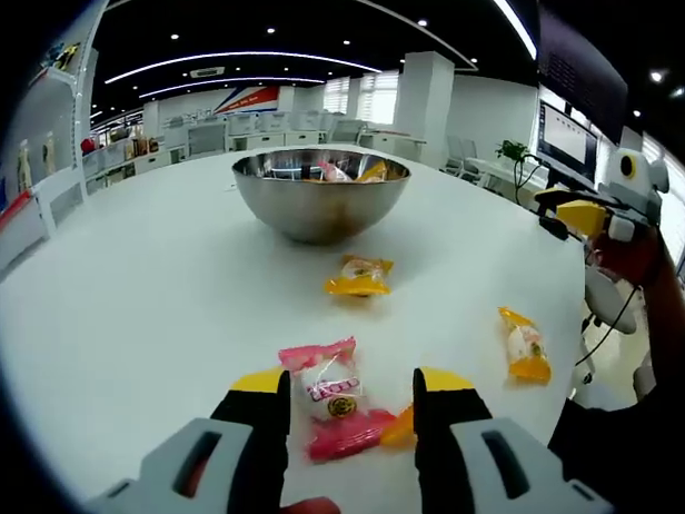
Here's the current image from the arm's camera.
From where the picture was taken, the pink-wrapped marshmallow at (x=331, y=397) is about 4.2 inches away.
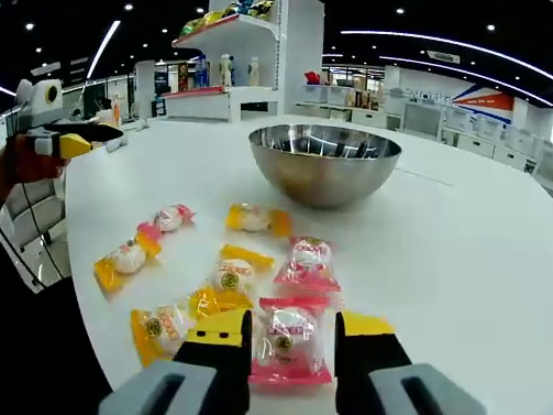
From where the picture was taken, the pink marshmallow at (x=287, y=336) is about 5.0 inches away.
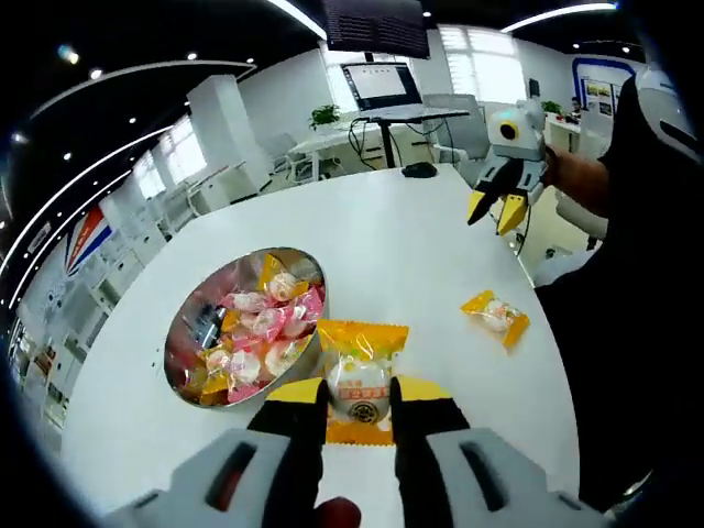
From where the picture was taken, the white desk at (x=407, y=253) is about 13.7 inches away.
